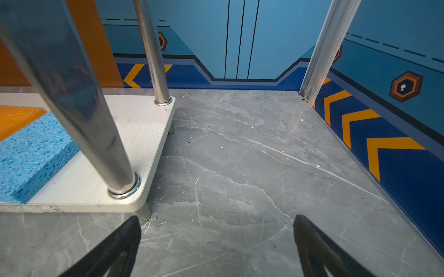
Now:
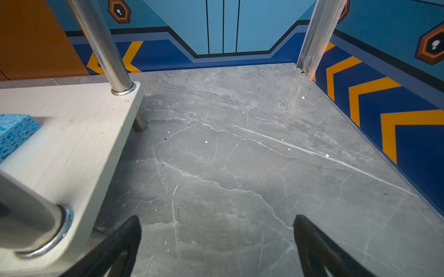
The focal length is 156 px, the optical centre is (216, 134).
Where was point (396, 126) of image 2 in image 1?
[378, 149]
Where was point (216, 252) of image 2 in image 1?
[228, 225]
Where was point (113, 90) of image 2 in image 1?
[156, 101]
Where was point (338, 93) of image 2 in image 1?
[333, 119]
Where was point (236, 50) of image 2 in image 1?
[248, 77]
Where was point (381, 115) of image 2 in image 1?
[367, 139]
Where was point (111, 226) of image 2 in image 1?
[150, 200]
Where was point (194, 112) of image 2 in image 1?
[211, 124]
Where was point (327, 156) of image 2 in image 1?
[318, 166]
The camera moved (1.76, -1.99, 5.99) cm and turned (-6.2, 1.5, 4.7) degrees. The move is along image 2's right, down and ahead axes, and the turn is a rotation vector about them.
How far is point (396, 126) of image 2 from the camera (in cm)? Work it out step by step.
In image 1: (378, 149)
Lens distortion: small
With the camera's turn undone = (378, 149) rotated by (6.2, -1.5, -4.7) degrees = (370, 119)
Shift in x = 370 - 396 = -26 px
Pixels from centre = 370 - 216 = 154 px
Depth = (focal length * move right - pixels from centre * move ahead) / shift = (156 * 1.76 - 154 * 5.99) / (-26) = (274.56 - 922.46) / (-26) = -647.9 / (-26) = 24.9 cm
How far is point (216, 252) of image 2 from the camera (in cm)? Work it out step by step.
In image 1: (228, 225)
Lens distortion: small, but non-square pixels can throw off triangulation
Estimated depth: about 14.7 cm
